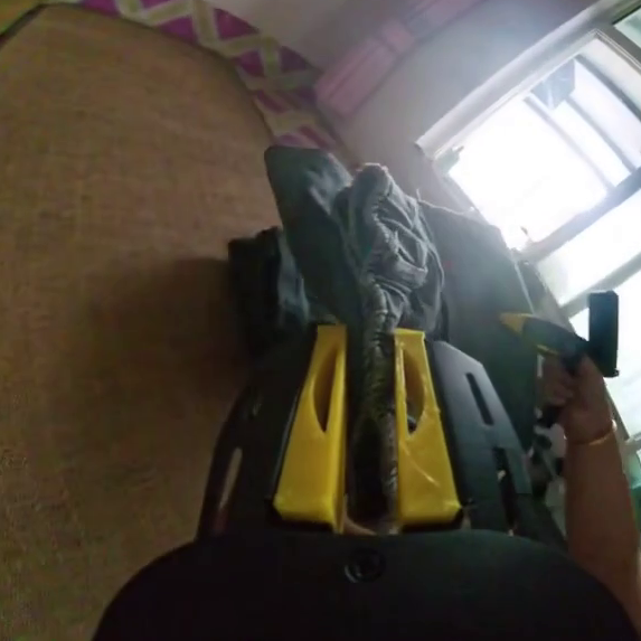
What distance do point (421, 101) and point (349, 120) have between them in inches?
15.34

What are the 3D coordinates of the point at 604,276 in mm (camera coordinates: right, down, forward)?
(1192, -196, 983)

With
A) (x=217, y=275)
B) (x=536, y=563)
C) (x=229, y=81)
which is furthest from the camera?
(x=229, y=81)

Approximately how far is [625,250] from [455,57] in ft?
3.892

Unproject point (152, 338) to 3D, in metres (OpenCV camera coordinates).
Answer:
(-0.207, 0.021, 0.367)

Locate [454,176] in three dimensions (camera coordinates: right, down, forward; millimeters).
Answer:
(601, -678, 1292)

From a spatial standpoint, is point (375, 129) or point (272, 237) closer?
point (272, 237)

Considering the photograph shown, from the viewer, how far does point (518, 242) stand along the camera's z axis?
50.00 inches

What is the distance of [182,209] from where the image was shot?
0.517 metres

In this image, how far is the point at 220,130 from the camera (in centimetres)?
75.6

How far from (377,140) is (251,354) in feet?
4.632

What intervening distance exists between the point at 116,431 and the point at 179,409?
0.077 m

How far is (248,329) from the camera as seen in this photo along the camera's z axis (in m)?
0.471

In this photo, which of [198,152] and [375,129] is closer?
[198,152]

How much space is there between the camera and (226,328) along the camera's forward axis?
1.473 feet

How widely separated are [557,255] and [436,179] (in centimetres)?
65.7

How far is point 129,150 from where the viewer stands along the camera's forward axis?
49.8 cm

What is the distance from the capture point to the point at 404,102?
51.61 inches

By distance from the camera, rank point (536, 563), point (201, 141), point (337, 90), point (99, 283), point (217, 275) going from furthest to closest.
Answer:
1. point (337, 90)
2. point (201, 141)
3. point (217, 275)
4. point (99, 283)
5. point (536, 563)

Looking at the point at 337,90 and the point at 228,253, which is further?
the point at 337,90

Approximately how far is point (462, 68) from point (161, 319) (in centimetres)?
162.3

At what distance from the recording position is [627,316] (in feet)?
3.026

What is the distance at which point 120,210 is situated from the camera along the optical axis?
1.399 feet
